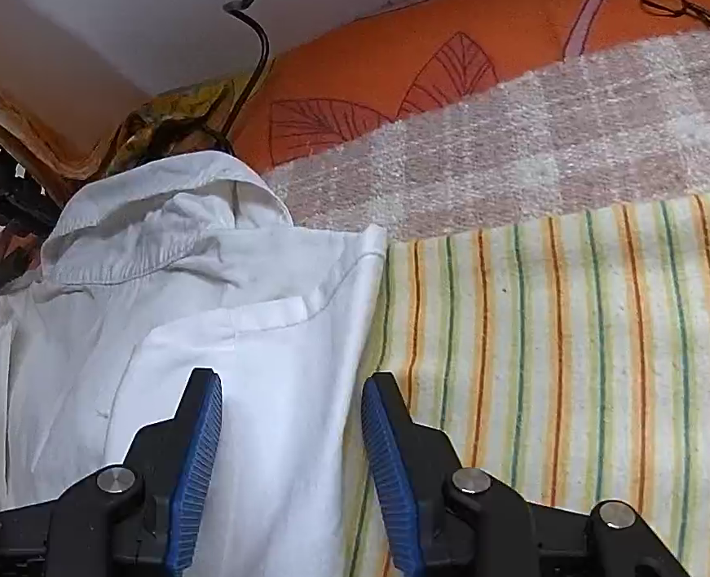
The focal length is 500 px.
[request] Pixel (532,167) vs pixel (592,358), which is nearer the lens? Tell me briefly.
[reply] That's pixel (592,358).
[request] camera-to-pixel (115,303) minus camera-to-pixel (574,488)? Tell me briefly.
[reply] Around 9.8 cm deeper.
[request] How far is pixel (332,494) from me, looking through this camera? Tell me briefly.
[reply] Approximately 10.5 cm.
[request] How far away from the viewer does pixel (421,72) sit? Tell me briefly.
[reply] The depth is 17.1 cm.
